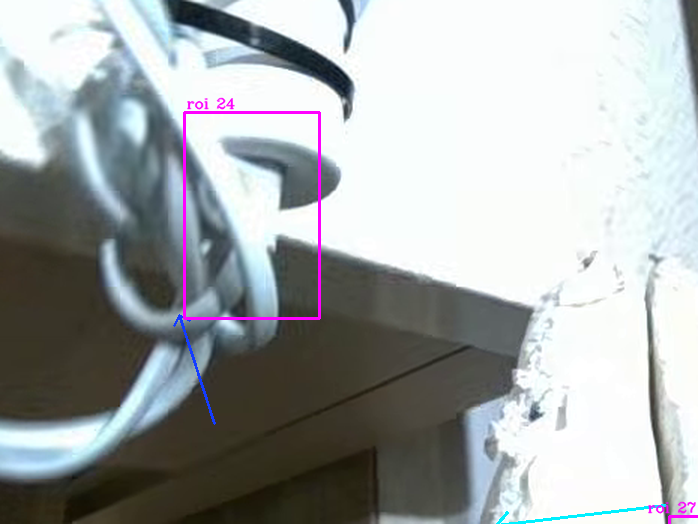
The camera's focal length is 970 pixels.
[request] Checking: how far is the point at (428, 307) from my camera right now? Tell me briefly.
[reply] Around 319mm.
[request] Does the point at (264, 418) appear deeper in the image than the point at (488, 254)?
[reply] Yep.
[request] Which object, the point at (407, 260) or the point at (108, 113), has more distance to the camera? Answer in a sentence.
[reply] I'd go with the point at (407, 260).
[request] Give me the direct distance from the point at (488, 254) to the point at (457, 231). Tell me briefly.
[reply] Best guess: 14mm.
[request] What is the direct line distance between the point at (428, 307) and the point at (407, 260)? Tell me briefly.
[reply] Around 27mm.
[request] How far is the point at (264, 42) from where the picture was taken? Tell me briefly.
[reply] Roughly 219mm.
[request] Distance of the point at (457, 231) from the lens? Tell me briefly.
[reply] Around 316mm.
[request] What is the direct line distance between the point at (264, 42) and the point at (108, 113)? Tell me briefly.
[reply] Close to 36mm.
